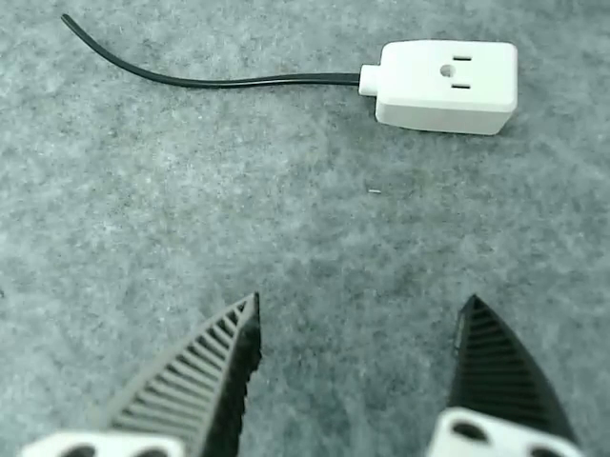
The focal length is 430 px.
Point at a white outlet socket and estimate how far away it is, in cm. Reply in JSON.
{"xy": [446, 86], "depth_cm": 15.6}
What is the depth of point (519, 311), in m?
0.15
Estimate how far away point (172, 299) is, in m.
0.15
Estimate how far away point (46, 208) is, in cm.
16.4
